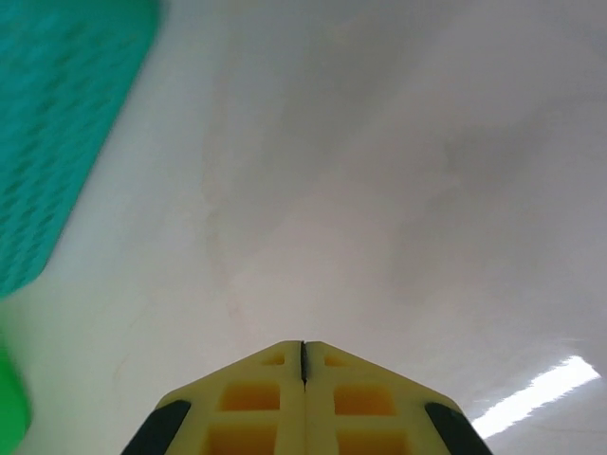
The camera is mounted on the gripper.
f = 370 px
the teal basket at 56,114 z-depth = 0.144 m
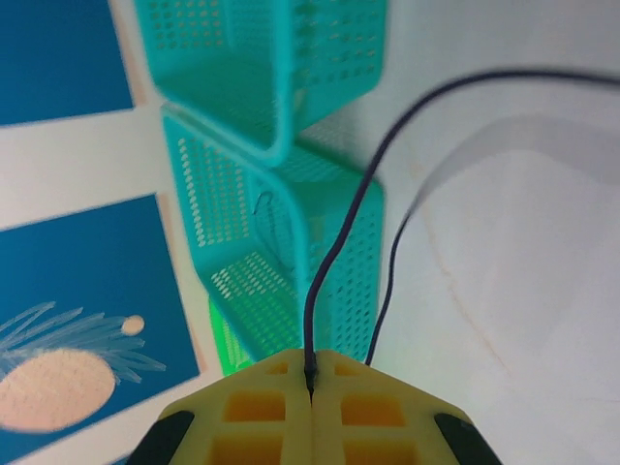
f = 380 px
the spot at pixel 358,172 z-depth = 0.325 m
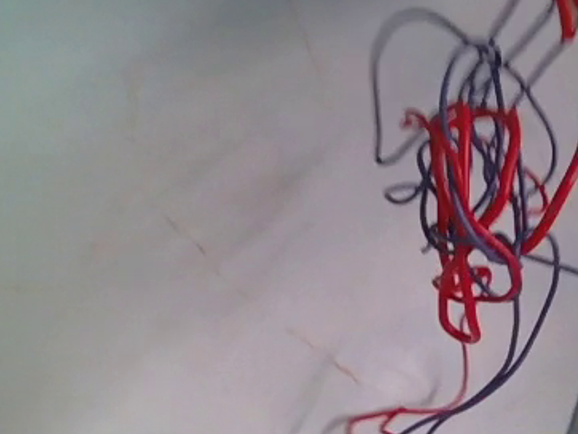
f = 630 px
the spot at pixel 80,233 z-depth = 0.217 m
